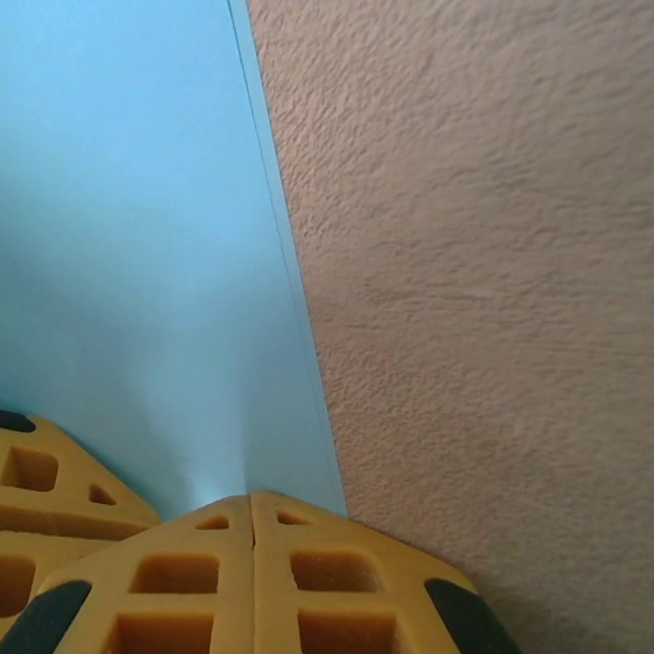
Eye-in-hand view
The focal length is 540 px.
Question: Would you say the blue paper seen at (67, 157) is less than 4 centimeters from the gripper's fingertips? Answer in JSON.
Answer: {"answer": false}

